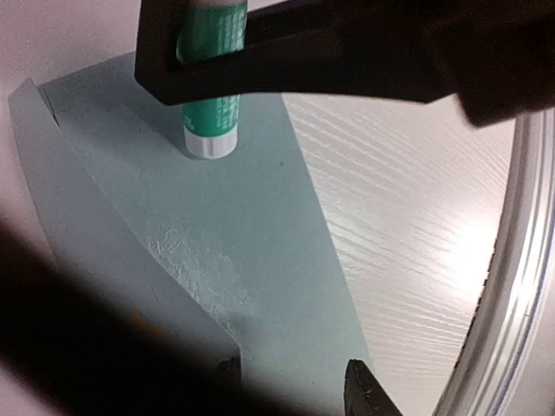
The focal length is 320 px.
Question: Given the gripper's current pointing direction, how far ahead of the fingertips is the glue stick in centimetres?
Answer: 1.7 centimeters

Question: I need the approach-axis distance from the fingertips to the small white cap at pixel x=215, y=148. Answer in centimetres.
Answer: 4.6 centimeters

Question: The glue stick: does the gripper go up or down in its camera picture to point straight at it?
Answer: up

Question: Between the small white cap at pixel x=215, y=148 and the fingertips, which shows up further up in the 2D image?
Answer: the small white cap at pixel x=215, y=148

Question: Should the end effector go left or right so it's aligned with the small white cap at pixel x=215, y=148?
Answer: left

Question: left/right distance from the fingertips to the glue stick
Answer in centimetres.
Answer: 1.8 centimeters to the left

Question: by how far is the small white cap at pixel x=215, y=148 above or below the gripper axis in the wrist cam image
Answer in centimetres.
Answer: 6.0 centimeters up

